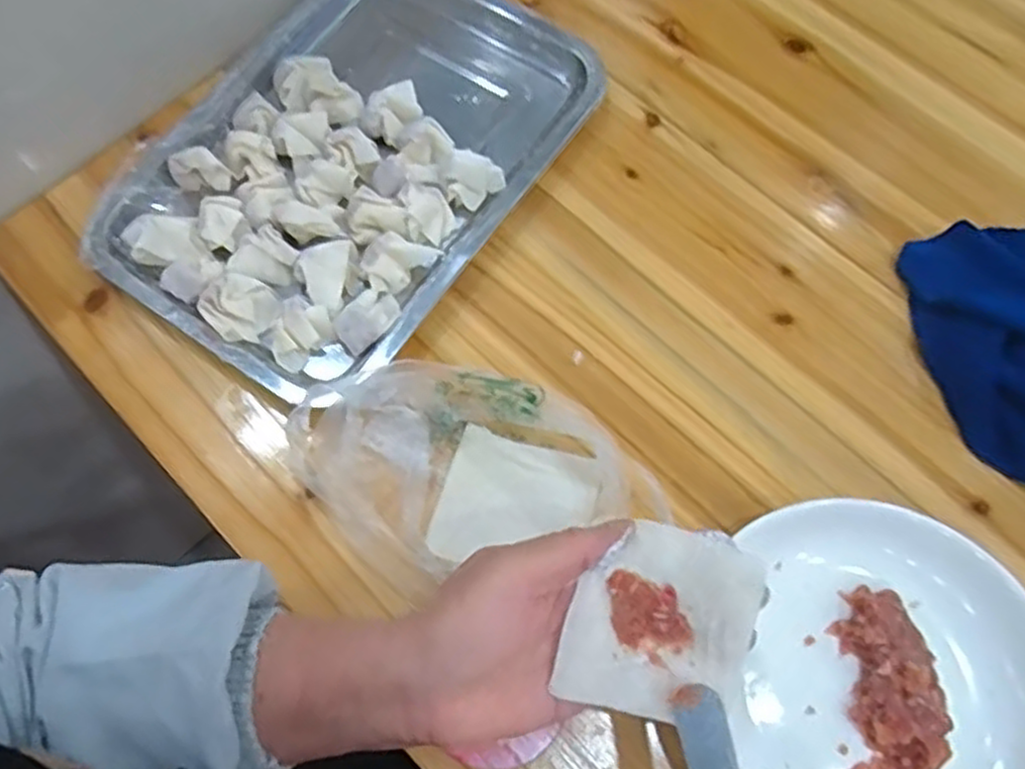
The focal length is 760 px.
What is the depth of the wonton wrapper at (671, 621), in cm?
32.0
